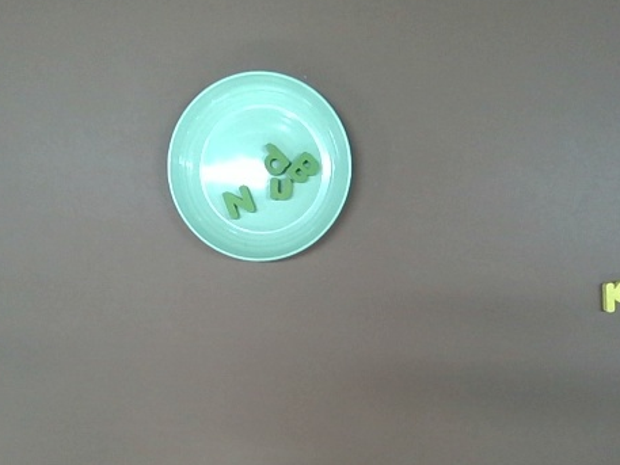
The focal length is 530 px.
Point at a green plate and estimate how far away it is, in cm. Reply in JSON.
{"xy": [261, 162], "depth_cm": 58.6}
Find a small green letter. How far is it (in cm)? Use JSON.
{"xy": [236, 202], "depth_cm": 59.3}
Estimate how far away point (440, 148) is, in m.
0.573
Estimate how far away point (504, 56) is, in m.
0.553
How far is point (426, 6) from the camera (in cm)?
55.0
